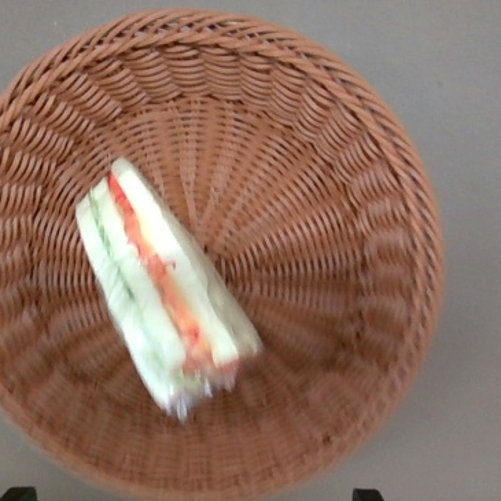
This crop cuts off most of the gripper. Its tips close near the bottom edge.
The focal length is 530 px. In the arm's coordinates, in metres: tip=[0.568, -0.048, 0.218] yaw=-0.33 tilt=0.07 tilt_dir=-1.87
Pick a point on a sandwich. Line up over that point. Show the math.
Sandwich: at (187, 332)
Spot straight below the gripper: (211, 383)
Gap right in the picture ~ -0.012 m
Gap up in the picture ~ 0.026 m
Picture right, in the arm's axes = (cos(yaw), sin(yaw)) = (cos(-0.33), sin(-0.33)) = (0.946, -0.324)
Picture up, in the arm's axes = (-sin(yaw), cos(yaw)) = (0.324, 0.946)
Move = gap right * picture right + gap up * picture up = -0.012 * (0.946, -0.324) + 0.026 * (0.324, 0.946) = (-0.003, 0.028) m
New position = tip + move = (0.568, -0.048) + (-0.003, 0.028) = (0.565, -0.020) m
Distance to move = sqrt((-0.003)**2 + 0.028**2) = 0.028 m
Lined up to begin with (within 0.02 m)? 0.028 >= 0.02, so no
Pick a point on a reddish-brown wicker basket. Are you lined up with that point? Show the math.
Reddish-brown wicker basket: at (279, 157)
Spot straight below the gripper: (211, 383)
Gap right in the picture ~ 0.040 m
Gap up in the picture ~ 0.113 m
Picture right, in the arm's axes = (cos(yaw), sin(yaw)) = (cos(-0.33), sin(-0.33)) = (0.946, -0.324)
Picture up, in the arm's axes = (-sin(yaw), cos(yaw)) = (0.324, 0.946)
Move = gap right * picture right + gap up * picture up = 0.040 * (0.946, -0.324) + 0.113 * (0.324, 0.946) = (0.074, 0.094) m
New position = tip + move = (0.568, -0.048) + (0.074, 0.094) = (0.642, 0.046) m
Distance to move = sqrt(0.074**2 + 0.094**2) = 0.120 m
Lined up (within 0.02 m)? 0.120 >= 0.02, so no
